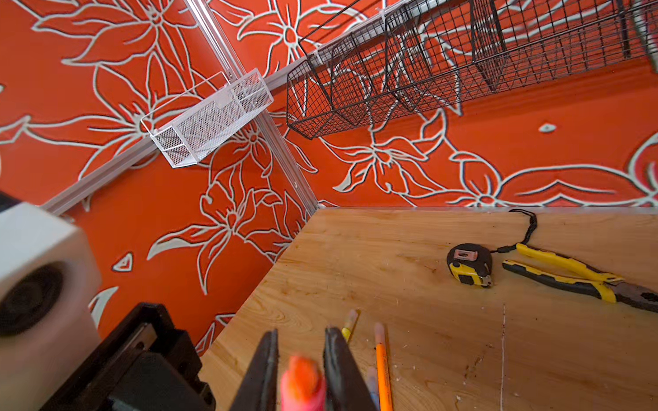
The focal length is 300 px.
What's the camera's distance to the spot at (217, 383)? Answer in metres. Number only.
0.598
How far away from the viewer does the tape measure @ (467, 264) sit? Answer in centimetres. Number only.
50.7
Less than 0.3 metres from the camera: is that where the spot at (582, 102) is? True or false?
false
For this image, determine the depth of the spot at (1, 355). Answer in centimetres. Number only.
6.7
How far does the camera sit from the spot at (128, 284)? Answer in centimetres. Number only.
61.2
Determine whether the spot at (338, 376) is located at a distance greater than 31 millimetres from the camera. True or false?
true
